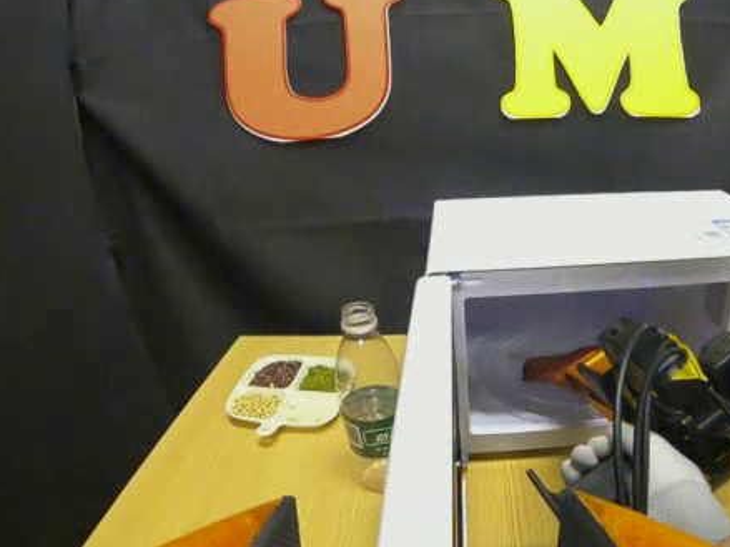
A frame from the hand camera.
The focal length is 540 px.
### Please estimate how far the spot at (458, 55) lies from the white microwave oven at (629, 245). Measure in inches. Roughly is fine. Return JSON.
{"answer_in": 19}

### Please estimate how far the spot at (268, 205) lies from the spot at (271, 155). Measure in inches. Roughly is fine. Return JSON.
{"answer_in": 3}

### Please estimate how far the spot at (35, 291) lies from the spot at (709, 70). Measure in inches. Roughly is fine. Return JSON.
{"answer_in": 45}

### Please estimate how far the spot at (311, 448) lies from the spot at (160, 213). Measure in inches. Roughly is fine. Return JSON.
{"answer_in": 20}

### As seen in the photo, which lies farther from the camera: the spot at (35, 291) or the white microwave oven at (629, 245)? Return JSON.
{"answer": "spot at (35, 291)"}

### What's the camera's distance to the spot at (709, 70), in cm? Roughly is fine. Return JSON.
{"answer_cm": 69}

